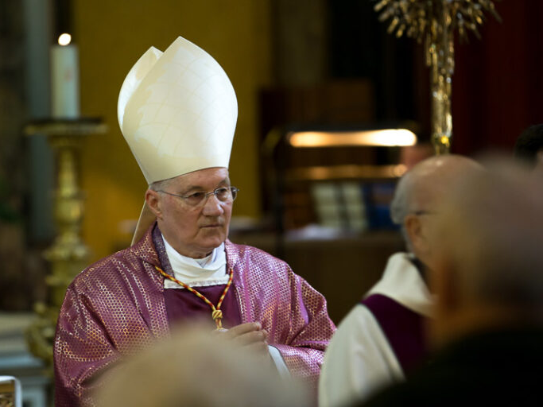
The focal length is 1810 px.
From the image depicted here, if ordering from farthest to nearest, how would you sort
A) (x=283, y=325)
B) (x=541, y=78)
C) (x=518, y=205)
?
(x=541, y=78), (x=283, y=325), (x=518, y=205)

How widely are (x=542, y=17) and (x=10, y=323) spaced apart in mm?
4513

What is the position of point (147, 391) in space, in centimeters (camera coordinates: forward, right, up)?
(185, -13, -19)

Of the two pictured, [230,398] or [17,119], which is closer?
[230,398]

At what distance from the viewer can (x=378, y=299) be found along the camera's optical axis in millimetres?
3679

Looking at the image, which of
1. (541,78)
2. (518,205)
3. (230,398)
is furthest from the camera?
(541,78)

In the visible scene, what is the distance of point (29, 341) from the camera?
22.9 ft

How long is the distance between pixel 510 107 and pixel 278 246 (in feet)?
15.4

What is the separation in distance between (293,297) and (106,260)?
0.57 meters

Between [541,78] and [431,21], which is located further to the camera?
[541,78]

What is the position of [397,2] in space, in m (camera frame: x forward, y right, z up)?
(5.61, 0.39, 0.62)

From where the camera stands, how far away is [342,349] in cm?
356

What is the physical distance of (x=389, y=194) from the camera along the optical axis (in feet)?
38.9

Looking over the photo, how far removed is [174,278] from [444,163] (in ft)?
4.89

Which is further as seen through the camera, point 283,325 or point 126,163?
point 126,163

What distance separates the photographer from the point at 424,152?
7272 mm

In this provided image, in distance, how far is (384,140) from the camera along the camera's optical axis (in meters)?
9.90

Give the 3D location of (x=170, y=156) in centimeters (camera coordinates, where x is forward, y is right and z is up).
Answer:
(543, -30, 14)

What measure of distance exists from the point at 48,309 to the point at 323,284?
8.24 ft

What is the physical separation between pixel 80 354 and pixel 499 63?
9.12 m

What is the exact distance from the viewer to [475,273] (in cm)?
212

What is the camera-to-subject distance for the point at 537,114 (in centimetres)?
1341

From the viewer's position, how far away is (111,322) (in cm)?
500
